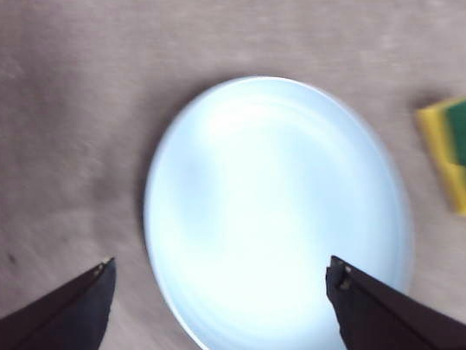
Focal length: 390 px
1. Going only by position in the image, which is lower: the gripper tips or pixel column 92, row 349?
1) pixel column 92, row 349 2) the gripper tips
1)
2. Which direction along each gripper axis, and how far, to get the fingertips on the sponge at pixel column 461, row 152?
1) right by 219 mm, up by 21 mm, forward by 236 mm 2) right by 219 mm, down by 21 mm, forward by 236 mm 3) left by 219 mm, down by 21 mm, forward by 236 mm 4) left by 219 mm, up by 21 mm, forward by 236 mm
2)
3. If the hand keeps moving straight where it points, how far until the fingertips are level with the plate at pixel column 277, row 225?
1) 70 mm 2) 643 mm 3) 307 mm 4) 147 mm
4)
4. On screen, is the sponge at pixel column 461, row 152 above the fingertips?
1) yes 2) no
1)
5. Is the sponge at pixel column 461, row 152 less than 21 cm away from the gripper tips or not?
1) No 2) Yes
1)
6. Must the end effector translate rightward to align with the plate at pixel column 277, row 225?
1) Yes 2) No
1)
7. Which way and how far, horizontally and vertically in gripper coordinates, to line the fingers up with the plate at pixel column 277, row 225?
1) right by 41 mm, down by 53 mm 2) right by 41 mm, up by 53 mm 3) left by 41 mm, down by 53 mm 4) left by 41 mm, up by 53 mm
1)
